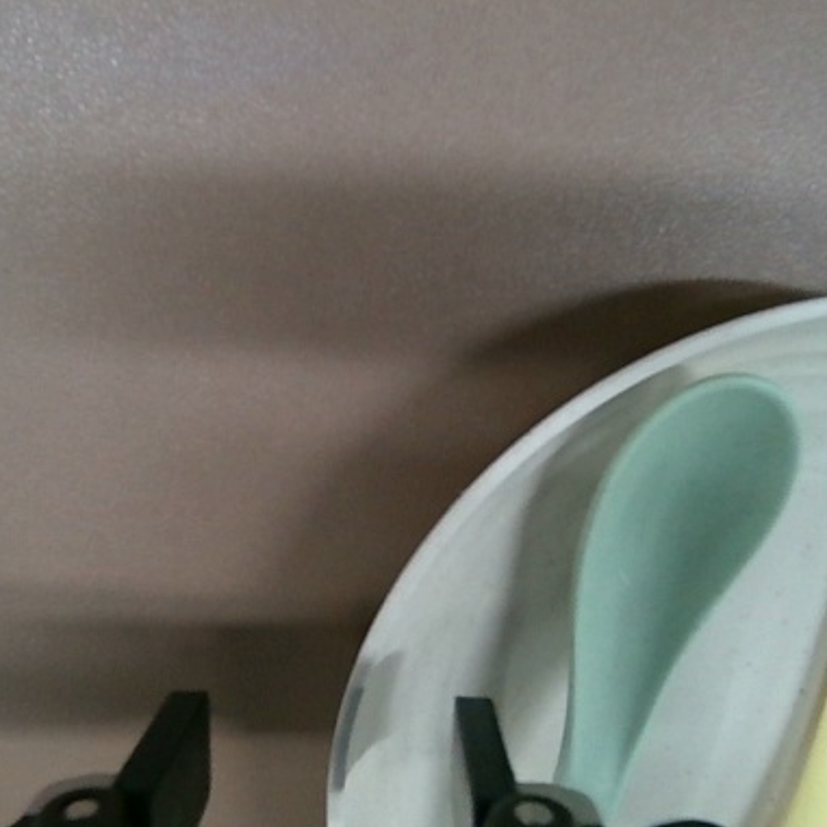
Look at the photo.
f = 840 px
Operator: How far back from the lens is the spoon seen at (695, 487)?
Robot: 0.161 m
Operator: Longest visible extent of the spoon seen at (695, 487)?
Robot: 0.077 m
